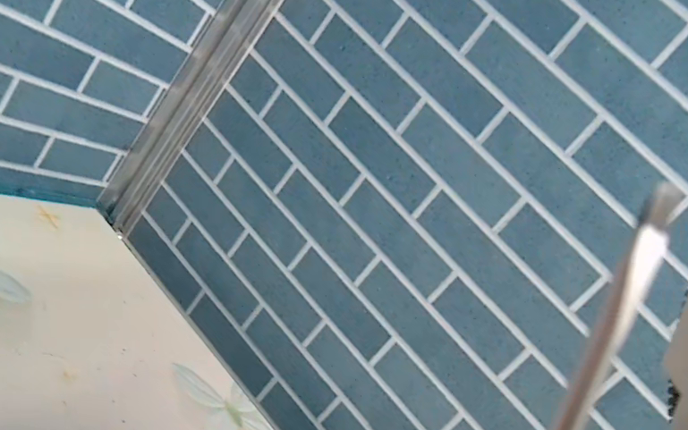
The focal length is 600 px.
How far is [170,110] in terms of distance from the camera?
65.9cm

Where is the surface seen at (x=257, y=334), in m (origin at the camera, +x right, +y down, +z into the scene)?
(-0.094, 0.122, 0.623)

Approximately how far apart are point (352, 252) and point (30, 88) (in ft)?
1.033

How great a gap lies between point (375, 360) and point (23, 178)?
37.8cm

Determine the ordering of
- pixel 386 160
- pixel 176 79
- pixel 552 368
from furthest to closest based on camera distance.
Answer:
1. pixel 176 79
2. pixel 386 160
3. pixel 552 368

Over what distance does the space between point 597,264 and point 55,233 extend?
1.561 ft

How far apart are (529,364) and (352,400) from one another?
0.173 meters

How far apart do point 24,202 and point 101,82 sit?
127 mm

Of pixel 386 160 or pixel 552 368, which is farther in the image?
pixel 386 160

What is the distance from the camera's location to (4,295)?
0.419m

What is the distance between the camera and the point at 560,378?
0.523m

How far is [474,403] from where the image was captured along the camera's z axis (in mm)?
546

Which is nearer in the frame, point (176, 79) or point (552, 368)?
point (552, 368)

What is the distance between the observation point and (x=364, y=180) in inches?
23.60

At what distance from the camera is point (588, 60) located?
544 millimetres

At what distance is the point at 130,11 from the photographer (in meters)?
0.563

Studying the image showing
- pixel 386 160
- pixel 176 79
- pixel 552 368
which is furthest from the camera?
pixel 176 79

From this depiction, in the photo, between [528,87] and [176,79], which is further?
[176,79]

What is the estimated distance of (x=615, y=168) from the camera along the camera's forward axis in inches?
20.78

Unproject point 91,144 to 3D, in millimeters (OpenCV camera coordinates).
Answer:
(-260, -62, 628)

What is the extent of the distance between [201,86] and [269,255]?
17.7cm

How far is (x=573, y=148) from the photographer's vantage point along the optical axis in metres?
0.541

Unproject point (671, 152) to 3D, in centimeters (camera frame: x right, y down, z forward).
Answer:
(26.2, -4.1, 51.5)
